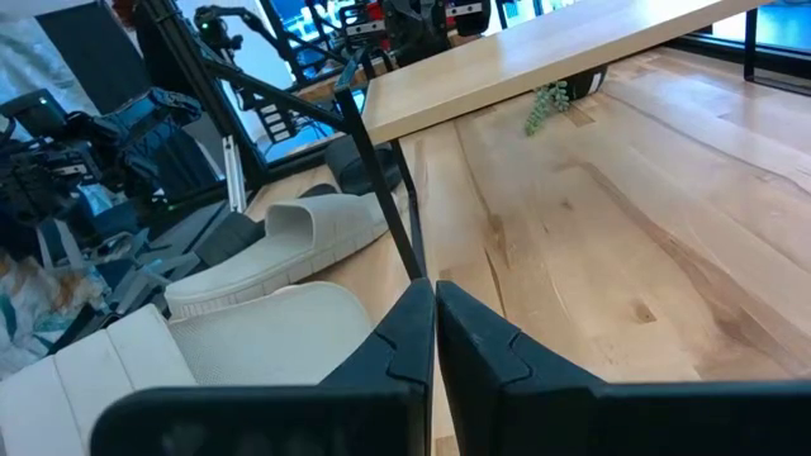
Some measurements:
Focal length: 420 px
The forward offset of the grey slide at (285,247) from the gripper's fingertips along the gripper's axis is 28.4 cm.
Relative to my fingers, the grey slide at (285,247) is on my left.
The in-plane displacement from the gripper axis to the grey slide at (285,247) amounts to 13.0 cm left and 10.9 cm down.
